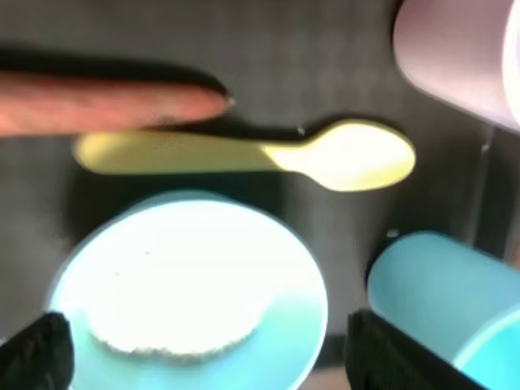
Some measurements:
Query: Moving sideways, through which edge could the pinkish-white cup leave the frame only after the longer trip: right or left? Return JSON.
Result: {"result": "left"}
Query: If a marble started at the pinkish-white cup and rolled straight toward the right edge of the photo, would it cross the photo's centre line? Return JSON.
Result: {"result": "no"}
